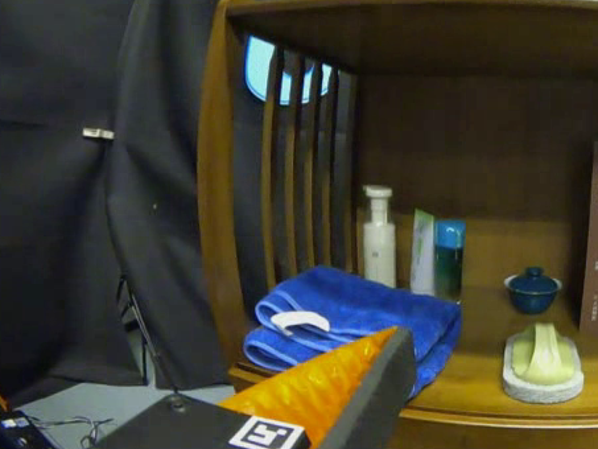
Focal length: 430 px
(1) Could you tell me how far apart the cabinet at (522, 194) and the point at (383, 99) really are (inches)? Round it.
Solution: The distance is about 11 inches.
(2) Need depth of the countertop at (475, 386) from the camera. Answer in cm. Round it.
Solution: Its depth is about 37 centimetres.
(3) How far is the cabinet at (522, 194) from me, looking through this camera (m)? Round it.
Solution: 0.56 metres from the camera.
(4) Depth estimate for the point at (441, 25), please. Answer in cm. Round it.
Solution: 32 centimetres, roughly.
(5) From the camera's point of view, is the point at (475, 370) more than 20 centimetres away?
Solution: Yes
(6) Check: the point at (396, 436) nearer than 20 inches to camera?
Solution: Yes
